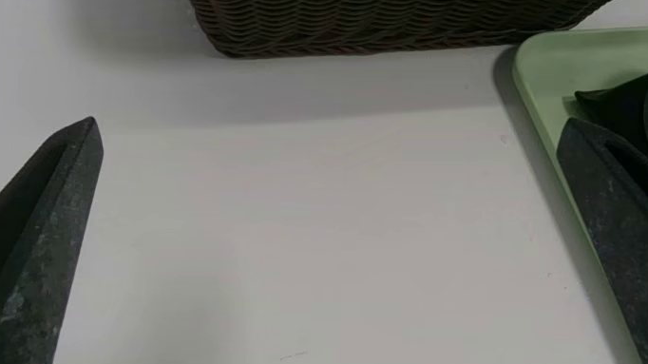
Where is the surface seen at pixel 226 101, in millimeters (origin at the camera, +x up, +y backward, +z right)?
(46, -340, -55)

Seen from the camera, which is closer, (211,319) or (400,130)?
(211,319)

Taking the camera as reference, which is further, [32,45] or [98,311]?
[32,45]

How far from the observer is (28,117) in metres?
0.322

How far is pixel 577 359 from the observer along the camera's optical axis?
27.7 cm

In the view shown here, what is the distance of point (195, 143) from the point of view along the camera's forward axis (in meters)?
0.322

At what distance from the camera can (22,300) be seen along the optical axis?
78 millimetres

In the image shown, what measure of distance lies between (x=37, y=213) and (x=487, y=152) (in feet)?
0.927

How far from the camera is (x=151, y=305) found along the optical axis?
27.1 centimetres

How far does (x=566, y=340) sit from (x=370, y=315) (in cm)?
8.7

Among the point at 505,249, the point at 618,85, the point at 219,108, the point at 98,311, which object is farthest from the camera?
the point at 618,85

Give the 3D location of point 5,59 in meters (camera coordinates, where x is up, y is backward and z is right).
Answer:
(0.072, -0.343, -0.188)

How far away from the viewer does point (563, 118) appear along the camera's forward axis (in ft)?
1.140

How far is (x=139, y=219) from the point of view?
0.965 ft

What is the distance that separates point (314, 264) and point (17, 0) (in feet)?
0.849

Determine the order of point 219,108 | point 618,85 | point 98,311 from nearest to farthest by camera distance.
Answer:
point 98,311 → point 219,108 → point 618,85

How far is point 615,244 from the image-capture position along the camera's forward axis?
10.5 cm

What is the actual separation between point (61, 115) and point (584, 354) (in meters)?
0.284

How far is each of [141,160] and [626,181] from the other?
255 millimetres

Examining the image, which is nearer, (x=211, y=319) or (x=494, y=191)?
(x=211, y=319)

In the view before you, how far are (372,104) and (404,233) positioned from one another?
8.3 centimetres

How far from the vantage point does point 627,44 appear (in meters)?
0.384

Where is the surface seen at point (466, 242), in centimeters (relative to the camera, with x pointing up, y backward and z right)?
(-2.9, -30.5, 6.8)
